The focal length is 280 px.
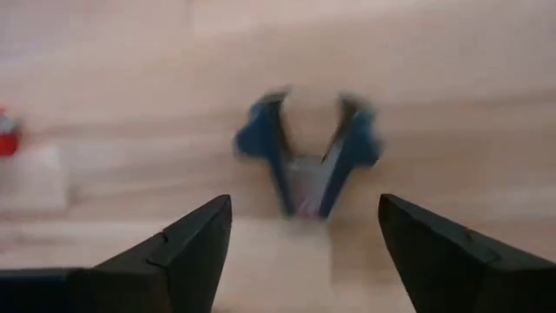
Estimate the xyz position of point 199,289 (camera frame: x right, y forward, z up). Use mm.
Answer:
(-23, 75, -36)

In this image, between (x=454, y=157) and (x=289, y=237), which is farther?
(x=289, y=237)

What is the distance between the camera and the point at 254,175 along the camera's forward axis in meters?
0.143

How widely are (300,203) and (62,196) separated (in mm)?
151

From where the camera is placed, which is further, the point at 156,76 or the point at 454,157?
the point at 156,76

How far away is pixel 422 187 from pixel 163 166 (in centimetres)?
13.2

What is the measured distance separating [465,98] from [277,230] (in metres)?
0.106

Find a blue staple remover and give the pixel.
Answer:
(303,161)

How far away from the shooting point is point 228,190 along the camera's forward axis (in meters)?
0.147

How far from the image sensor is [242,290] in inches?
6.04

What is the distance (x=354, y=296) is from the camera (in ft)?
0.464

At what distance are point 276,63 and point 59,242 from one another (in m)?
0.175

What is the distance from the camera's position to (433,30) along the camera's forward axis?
0.119 meters

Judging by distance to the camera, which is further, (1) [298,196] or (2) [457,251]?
(1) [298,196]

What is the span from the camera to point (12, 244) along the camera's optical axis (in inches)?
7.20

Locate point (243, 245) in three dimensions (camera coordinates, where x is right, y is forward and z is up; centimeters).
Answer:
(-2.2, 15.0, -4.8)

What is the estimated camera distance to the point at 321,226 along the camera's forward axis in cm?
14.0

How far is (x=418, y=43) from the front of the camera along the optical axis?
0.397ft
